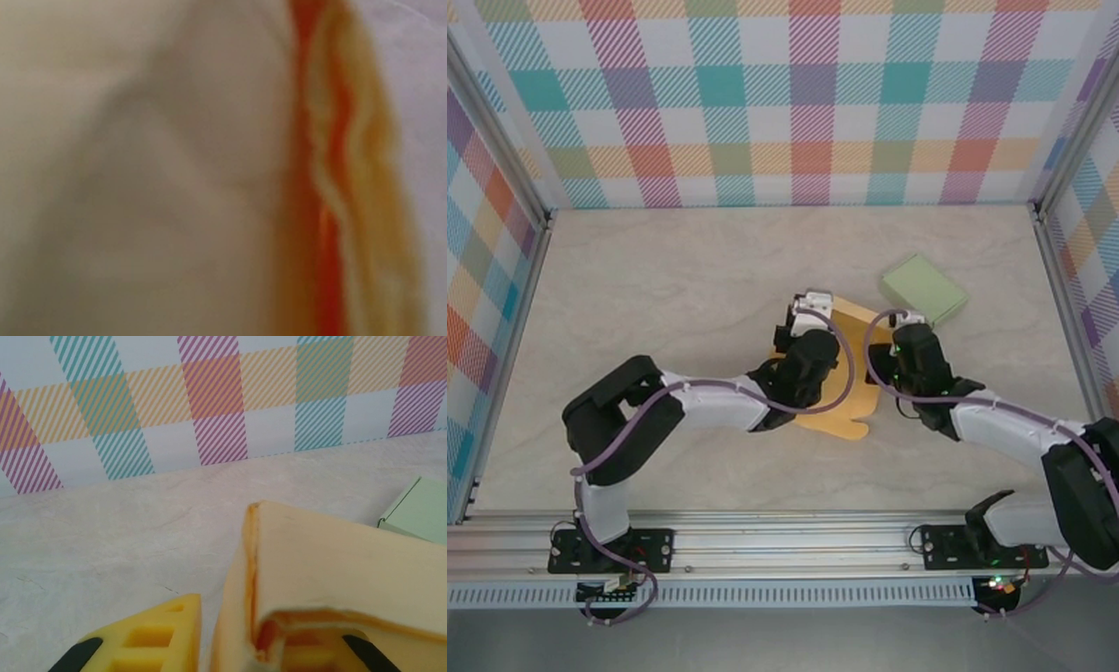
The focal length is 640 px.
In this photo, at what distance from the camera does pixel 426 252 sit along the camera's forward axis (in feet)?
0.55

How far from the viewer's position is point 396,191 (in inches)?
6.85

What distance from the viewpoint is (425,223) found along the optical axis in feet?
0.56

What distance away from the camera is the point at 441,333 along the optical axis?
0.16 metres

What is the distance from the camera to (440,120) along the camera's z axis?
0.18 m
